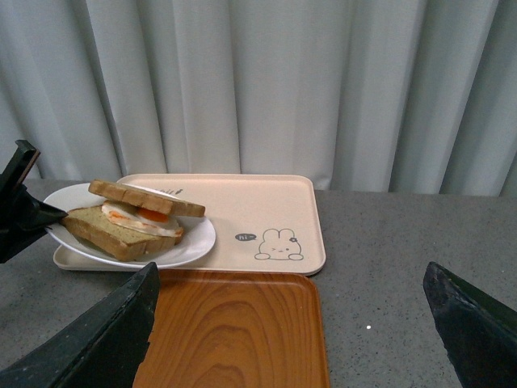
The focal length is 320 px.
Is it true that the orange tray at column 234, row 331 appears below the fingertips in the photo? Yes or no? Yes.
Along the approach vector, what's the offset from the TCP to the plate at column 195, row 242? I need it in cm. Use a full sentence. The plate at column 195, row 242 lies ahead of the gripper tips, along the gripper axis, by 29.8 cm.
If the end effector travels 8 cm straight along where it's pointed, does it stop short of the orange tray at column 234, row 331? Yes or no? yes
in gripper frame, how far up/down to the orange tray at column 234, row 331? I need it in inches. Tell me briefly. Shift 9.2 in down.
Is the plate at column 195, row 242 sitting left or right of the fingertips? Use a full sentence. The plate at column 195, row 242 is positioned to the gripper's left.
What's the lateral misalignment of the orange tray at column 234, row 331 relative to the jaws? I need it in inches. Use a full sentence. The horizontal offset in the image from the tool tip to the orange tray at column 234, row 331 is 1.4 in to the left.
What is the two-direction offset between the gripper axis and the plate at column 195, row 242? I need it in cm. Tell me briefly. Go 10.2 cm to the left and 22.3 cm down.
